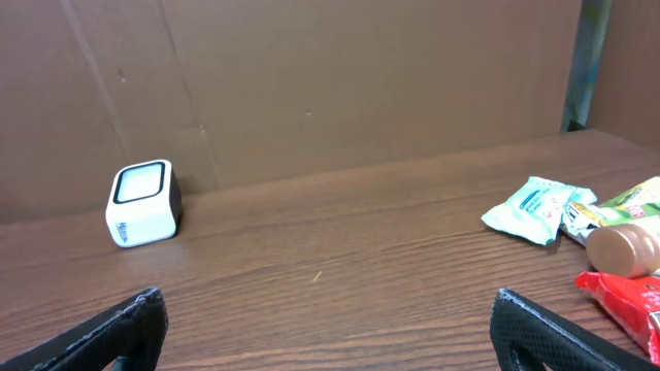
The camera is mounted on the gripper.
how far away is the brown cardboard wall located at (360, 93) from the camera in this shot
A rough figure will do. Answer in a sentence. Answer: In this image, the depth of the brown cardboard wall located at (360, 93) is roughly 60cm.
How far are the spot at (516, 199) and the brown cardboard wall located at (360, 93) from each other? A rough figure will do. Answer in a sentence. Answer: The direct distance between the spot at (516, 199) and the brown cardboard wall located at (360, 93) works out to 32cm.
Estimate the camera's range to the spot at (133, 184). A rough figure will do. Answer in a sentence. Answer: Measured from the camera, the spot at (133, 184) is 52cm away.
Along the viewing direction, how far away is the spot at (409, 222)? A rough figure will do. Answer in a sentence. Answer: Relative to the camera, the spot at (409, 222) sits at a depth of 45cm.
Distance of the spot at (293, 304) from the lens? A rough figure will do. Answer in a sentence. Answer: The estimated depth of the spot at (293, 304) from the camera is 35cm.
